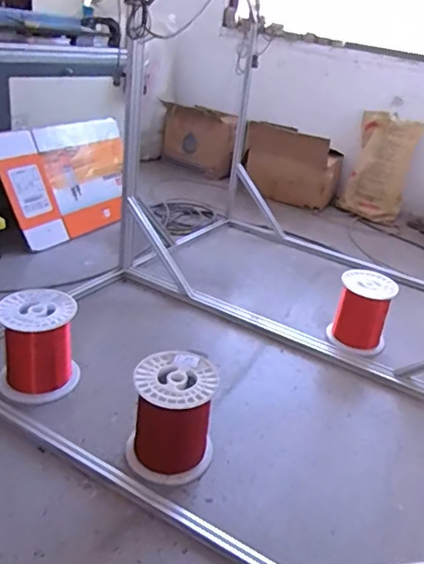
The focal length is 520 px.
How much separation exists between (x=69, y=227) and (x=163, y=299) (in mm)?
647

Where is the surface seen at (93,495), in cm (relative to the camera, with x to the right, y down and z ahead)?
(-25.8, 46.9, 117.6)

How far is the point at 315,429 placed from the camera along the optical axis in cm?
142.2

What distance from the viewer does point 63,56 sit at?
2.377m

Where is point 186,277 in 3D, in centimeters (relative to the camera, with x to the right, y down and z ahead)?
(-10.0, -1.8, 207.2)

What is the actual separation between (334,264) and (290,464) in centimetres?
116.4

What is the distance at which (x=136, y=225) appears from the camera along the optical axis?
2107mm

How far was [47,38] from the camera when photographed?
2.342 metres

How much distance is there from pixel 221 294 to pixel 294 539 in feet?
3.386

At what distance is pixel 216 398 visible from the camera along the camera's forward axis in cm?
138.4

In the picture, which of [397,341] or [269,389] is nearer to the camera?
[269,389]

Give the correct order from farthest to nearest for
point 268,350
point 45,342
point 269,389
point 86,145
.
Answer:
point 86,145 → point 268,350 → point 269,389 → point 45,342

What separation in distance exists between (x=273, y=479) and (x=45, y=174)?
64.47 inches

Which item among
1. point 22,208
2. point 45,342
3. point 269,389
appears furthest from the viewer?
point 22,208

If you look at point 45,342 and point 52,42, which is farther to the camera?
point 52,42

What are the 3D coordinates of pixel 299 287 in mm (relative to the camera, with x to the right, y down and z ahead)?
(364, 23, 2132)

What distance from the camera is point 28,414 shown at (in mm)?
1388

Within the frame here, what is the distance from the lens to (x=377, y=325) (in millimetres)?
1768

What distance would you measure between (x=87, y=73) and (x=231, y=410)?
1786 mm

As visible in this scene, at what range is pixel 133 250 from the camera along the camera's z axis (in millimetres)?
2175

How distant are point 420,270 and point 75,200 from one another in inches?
67.88

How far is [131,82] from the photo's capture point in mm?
1776

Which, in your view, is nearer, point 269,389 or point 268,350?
point 269,389
